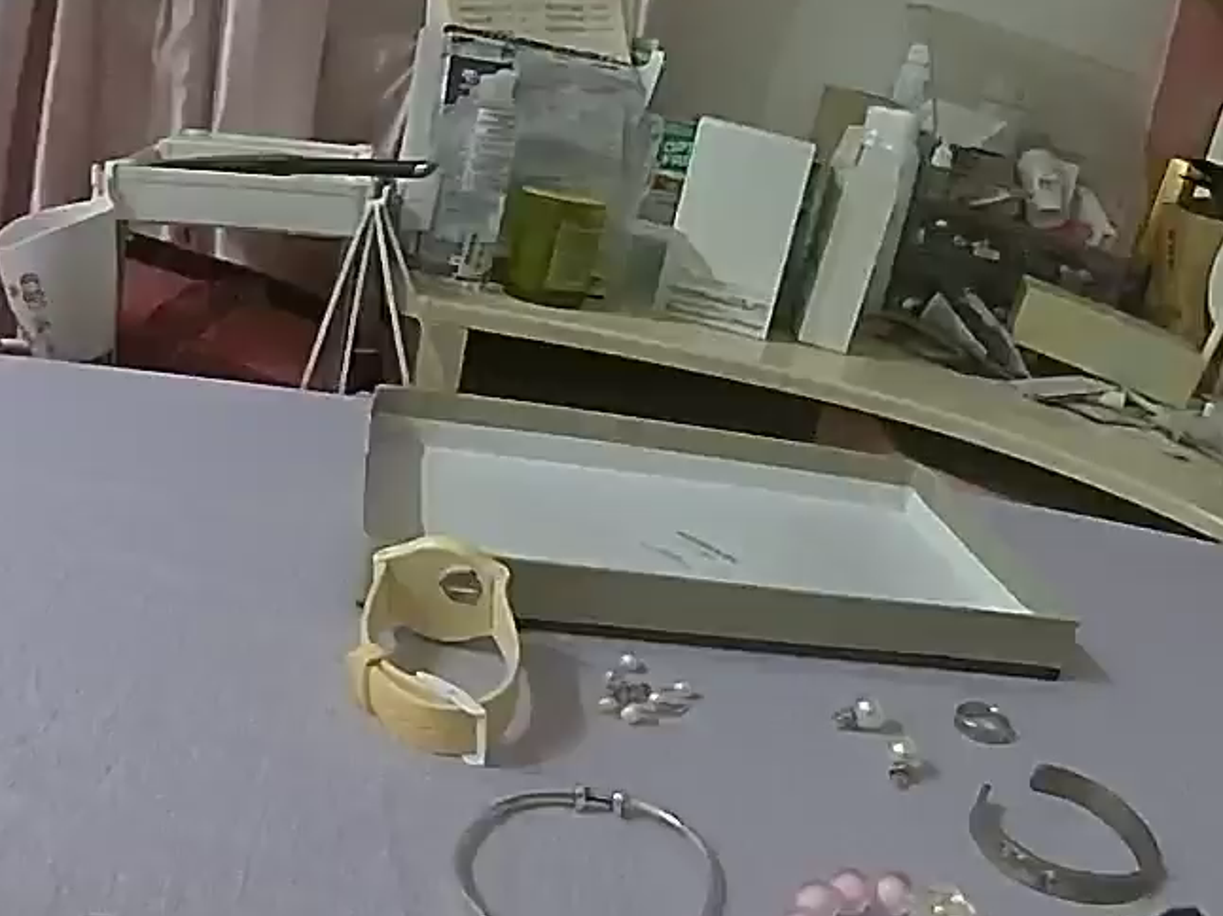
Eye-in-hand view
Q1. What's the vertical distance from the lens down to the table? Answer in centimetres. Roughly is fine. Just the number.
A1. 20

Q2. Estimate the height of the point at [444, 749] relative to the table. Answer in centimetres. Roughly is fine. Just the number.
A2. 0

